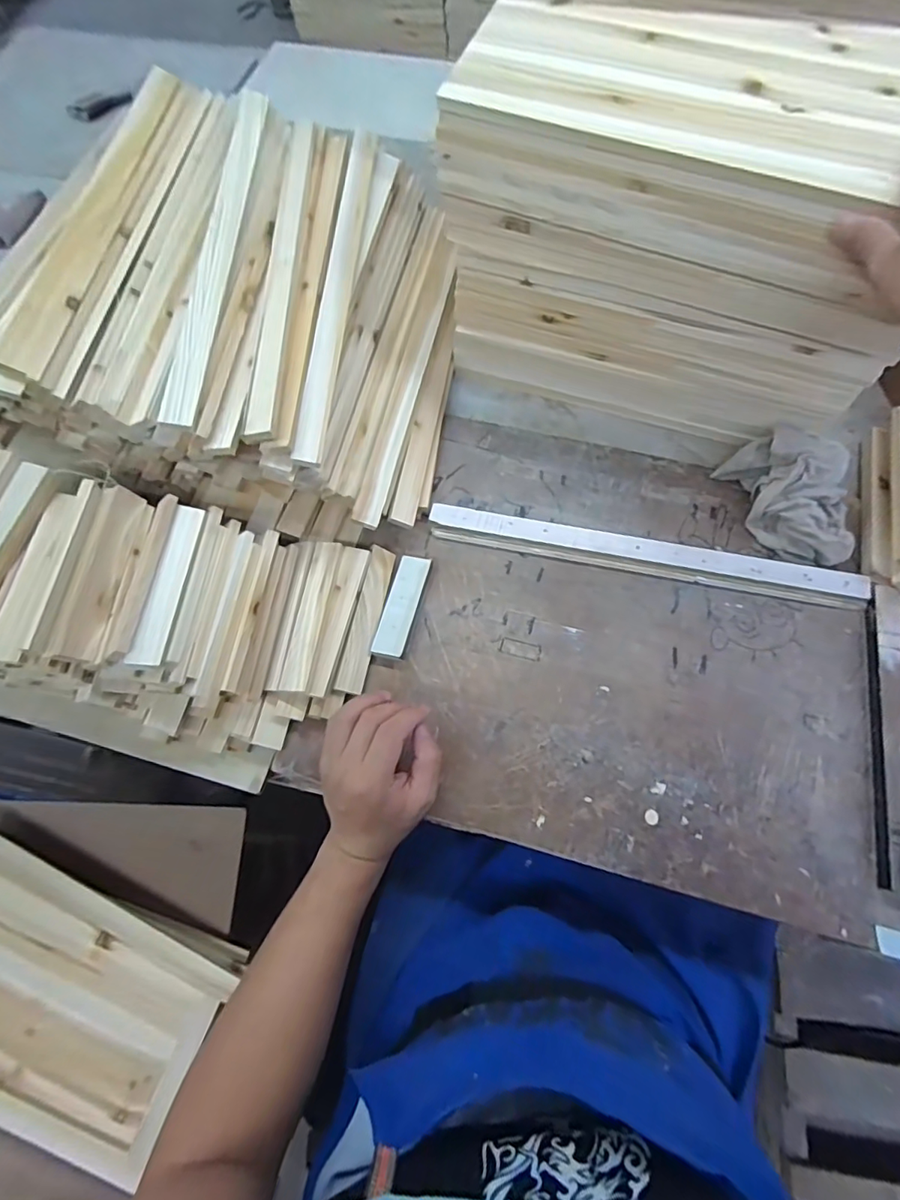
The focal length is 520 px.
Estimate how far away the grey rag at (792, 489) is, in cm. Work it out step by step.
Edge pixels: (711, 476), (854, 476)
Real size: about 15.3 cm
Apparent size = 854 - 711 = 143 px
Distance from the camera = focal length * real size / apparent size = 520 * 15.3 / 143 = 55.6 cm
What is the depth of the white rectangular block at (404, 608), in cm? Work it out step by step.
Edge pixels: (416, 556), (384, 658)
Real size: about 11.0 cm
Apparent size = sqrt((416 - 384)^2 + (658 - 556)^2) = 107 px
Distance from the camera = focal length * real size / apparent size = 520 * 11.0 / 107 = 53.5 cm
